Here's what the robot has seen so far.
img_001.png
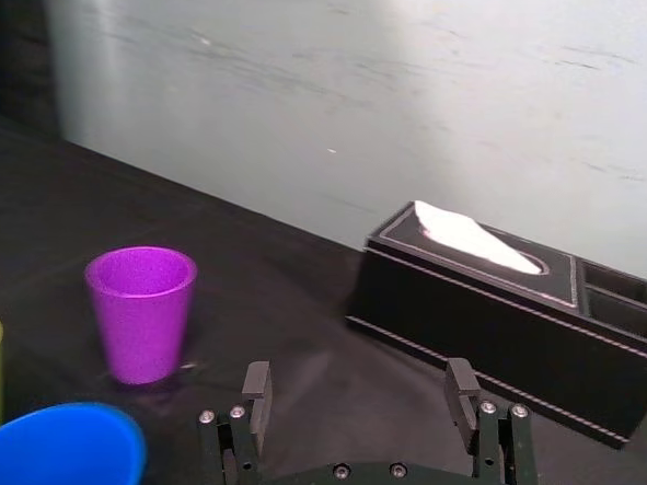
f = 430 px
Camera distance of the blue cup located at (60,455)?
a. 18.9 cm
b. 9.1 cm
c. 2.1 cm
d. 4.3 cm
a. 18.9 cm
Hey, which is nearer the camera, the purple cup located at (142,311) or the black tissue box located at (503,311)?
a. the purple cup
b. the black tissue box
a. the purple cup
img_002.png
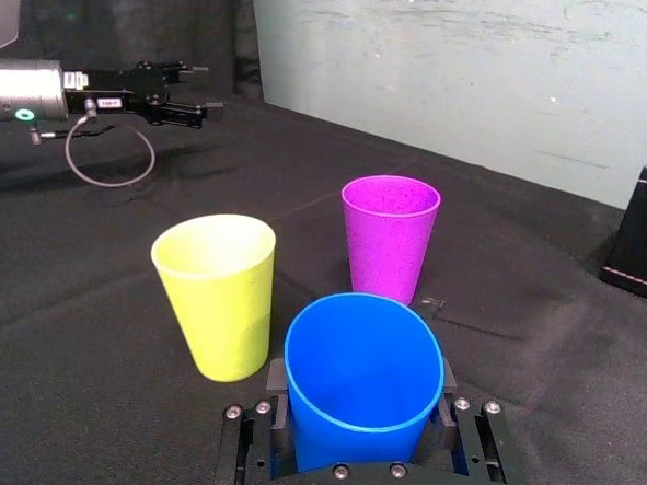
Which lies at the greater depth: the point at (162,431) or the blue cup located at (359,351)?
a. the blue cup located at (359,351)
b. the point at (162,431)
b. the point at (162,431)
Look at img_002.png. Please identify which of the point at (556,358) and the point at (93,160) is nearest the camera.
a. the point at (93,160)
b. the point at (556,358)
b. the point at (556,358)
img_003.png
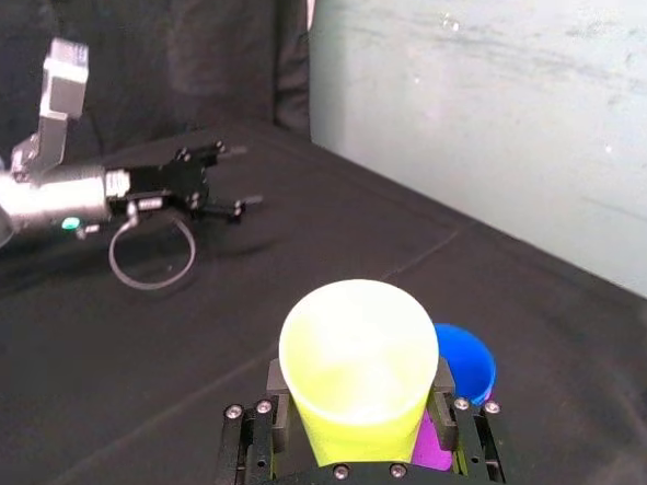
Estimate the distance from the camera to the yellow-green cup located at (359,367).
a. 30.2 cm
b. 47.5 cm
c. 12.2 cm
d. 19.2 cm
d. 19.2 cm
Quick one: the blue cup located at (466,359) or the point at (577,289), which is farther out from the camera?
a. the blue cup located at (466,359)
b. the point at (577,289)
b. the point at (577,289)
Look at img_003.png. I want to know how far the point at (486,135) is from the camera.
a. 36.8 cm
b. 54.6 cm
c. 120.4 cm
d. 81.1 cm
d. 81.1 cm
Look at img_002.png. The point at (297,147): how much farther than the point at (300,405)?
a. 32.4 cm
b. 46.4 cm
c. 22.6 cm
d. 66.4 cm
b. 46.4 cm
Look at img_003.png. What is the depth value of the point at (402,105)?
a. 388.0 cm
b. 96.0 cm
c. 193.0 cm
b. 96.0 cm
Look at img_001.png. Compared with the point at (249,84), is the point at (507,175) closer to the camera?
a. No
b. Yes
b. Yes
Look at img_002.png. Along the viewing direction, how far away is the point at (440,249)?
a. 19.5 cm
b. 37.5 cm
b. 37.5 cm
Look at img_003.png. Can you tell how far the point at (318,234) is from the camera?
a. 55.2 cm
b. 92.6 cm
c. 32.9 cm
a. 55.2 cm
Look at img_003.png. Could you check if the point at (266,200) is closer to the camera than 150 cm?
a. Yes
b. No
a. Yes
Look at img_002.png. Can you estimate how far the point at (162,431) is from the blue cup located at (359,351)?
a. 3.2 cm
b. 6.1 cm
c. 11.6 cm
c. 11.6 cm
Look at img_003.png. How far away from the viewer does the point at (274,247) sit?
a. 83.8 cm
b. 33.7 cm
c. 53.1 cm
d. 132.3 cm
c. 53.1 cm
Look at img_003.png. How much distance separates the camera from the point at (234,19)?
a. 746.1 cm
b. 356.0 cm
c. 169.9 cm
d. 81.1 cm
d. 81.1 cm
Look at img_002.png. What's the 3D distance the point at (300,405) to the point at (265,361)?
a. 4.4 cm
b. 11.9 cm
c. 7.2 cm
b. 11.9 cm
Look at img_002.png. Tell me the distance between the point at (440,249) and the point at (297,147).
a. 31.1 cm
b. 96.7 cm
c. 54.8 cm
a. 31.1 cm
